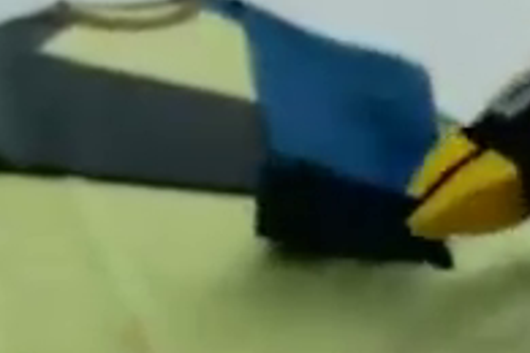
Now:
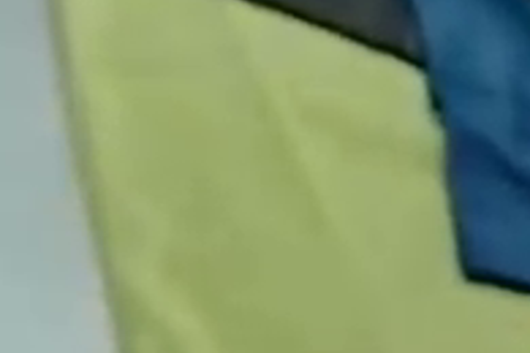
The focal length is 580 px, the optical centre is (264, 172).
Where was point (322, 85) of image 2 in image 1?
[168, 249]
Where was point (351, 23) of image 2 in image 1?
[202, 176]
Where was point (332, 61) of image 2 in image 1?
[181, 221]
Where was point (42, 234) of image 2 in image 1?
out of view
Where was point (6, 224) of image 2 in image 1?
out of view
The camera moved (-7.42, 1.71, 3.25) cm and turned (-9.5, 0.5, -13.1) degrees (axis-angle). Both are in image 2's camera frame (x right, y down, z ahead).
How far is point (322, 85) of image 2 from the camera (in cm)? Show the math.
Match in image 1: (168, 249)
Lens distortion: small
With the camera's turn undone = (168, 249) rotated by (9.5, -0.5, 13.1) degrees = (159, 129)
Parallax in x = 159 − 322 = -163 px
Pixels from centre = 159 − 264 = -105 px
Depth = (focal length × move right − pixels from centre × move ahead) ÷ parallax = (580 × (-7.42) − (-105) × 3.25) ÷ (-163) = (-4303.6 − (-341.25)) ÷ (-163) = -3962.35 ÷ (-163) = 24.3 cm
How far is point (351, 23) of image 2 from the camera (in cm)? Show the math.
Match in image 1: (202, 176)
Lens distortion: small
With the camera's turn undone = (202, 176) rotated by (9.5, -0.5, 13.1) degrees = (208, 65)
Parallax in x = 208 − 351 = -143 px
Pixels from centre = 208 − 264 = -56 px
Depth = (focal length × move right − pixels from centre × move ahead) ÷ parallax = (580 × (-7.42) − (-56) × 3.25) ÷ (-143) = (-4303.6 − (-182)) ÷ (-143) = -4121.6 ÷ (-143) = 28.8 cm
